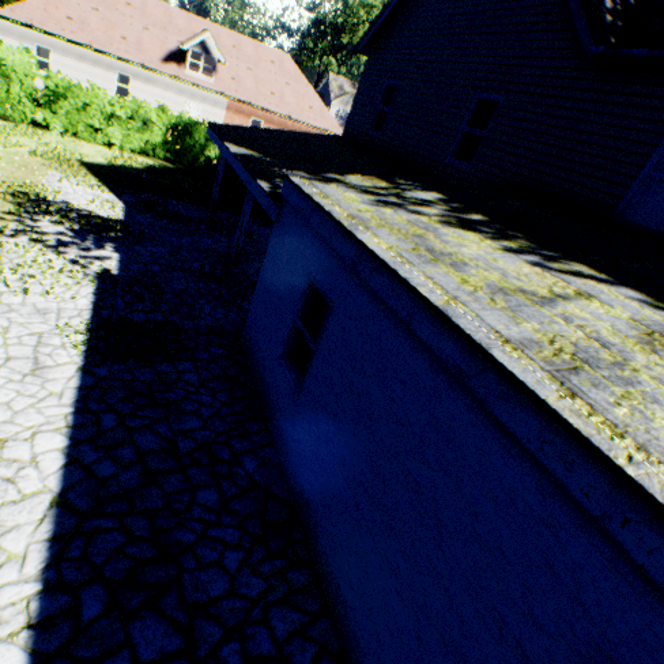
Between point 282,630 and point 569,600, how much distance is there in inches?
116

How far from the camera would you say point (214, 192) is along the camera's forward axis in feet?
53.0

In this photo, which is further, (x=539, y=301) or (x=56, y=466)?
(x=56, y=466)

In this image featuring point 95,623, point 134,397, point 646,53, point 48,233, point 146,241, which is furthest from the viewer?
point 146,241

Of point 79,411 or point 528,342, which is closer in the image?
point 528,342

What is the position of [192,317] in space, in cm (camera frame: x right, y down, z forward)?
(-301, -30, 911)

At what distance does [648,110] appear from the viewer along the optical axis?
7.60 meters

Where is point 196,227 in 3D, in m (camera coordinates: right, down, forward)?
(-4.59, -3.49, 14.41)

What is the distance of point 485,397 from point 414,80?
13165 millimetres

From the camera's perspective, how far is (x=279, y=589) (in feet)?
15.2

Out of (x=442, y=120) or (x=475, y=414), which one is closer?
(x=475, y=414)

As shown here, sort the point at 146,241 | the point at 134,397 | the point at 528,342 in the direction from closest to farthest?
the point at 528,342, the point at 134,397, the point at 146,241

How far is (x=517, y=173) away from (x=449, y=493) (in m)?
8.34

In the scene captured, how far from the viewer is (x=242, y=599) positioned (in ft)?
14.4

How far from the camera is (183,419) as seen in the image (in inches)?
250

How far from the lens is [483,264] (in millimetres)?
4720

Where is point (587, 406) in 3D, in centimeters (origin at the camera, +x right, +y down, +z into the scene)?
(150, 45, 271)

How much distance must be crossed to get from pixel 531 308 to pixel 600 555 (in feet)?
6.68

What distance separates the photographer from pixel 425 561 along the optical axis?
140 inches

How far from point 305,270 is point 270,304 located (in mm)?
1429

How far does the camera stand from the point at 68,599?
378 centimetres

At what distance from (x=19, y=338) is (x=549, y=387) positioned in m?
7.38

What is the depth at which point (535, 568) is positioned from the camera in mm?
2752
